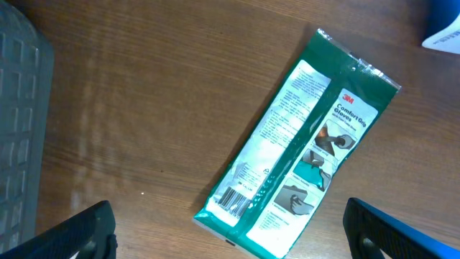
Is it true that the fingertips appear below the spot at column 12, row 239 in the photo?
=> No
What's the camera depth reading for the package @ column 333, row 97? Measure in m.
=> 0.320 metres
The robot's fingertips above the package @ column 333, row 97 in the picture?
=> No
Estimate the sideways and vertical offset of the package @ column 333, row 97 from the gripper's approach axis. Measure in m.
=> Right by 0.141 metres; down by 0.029 metres
